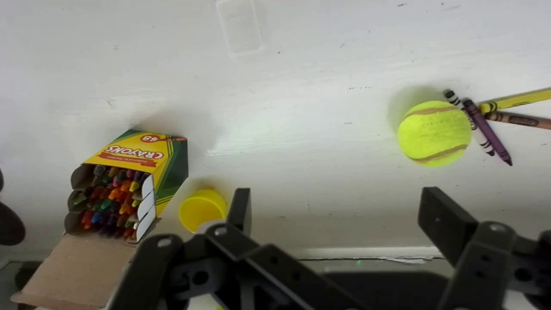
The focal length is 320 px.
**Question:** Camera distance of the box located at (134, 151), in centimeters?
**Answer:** about 32.9 cm

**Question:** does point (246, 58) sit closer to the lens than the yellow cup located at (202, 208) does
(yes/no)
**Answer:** yes

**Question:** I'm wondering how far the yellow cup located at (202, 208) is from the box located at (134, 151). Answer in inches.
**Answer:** about 4.4 in

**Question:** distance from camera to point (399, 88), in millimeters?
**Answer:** about 316 mm

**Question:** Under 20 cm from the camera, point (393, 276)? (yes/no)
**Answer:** yes

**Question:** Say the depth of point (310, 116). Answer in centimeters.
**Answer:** about 34.5 cm

